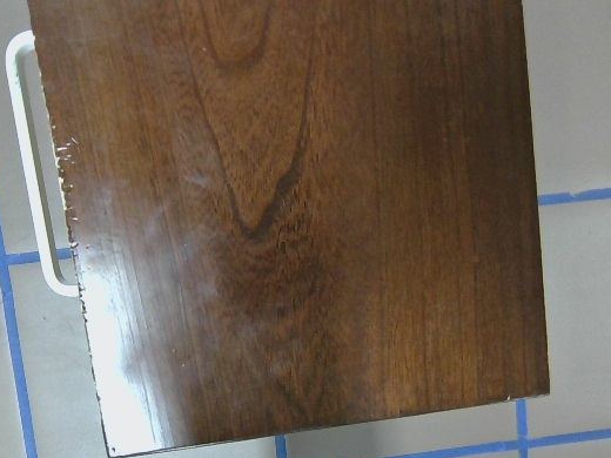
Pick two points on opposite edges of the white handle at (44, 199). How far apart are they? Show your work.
Real size ≈ 16.2 cm
Edge pixels: (16, 36), (62, 295)
Size in pixels = √((62 − 16)² + (295 − 36)²) = 263 px
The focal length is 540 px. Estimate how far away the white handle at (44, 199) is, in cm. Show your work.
Depth = focal length × real size ÷ size in pixels = 540 × 16.2 ÷ 263 = 33.3 cm
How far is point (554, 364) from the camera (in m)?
0.528
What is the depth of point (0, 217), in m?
0.501
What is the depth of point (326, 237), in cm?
30.0
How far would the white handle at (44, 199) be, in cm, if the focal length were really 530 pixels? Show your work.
Depth = focal length × real size ÷ size in pixels = 530 × 16.2 ÷ 263 = 32.6 cm
